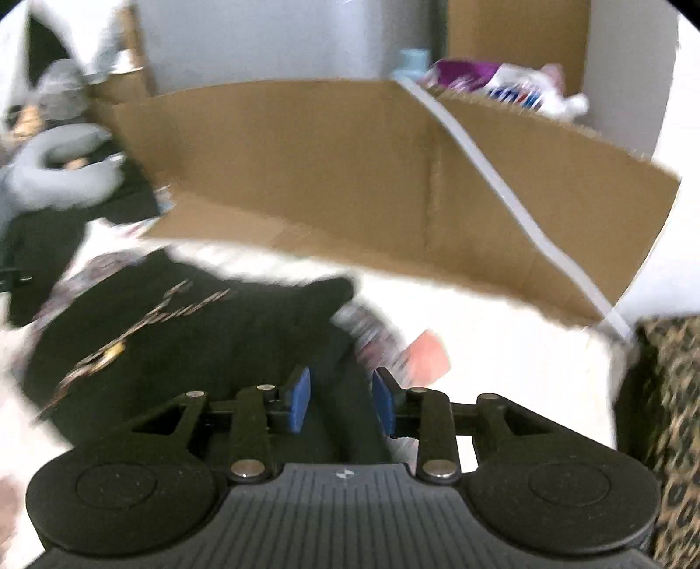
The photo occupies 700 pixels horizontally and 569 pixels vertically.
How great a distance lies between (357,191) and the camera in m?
0.367

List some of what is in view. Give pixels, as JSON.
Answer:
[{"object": "leopard-print fabric", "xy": [665, 416]}]

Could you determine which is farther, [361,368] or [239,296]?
[239,296]

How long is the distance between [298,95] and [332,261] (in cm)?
20.5

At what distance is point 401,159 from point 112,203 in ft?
1.684

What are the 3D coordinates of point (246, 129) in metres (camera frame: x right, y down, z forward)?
(-0.136, -0.225, 0.386)

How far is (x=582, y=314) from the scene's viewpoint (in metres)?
0.301

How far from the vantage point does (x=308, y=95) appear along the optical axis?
0.308 m

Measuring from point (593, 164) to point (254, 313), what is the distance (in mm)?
330

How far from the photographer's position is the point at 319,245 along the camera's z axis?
42.9 centimetres

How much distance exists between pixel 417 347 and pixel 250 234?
297mm

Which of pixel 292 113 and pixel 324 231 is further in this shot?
pixel 324 231

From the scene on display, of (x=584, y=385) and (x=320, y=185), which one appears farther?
(x=320, y=185)

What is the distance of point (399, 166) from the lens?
12.38 inches

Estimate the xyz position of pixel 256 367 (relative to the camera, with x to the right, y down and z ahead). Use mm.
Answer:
(-76, 60, 260)

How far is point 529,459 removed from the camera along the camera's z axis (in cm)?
5.3

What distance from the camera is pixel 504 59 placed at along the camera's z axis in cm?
38.8

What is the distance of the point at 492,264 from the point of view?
33.1 centimetres
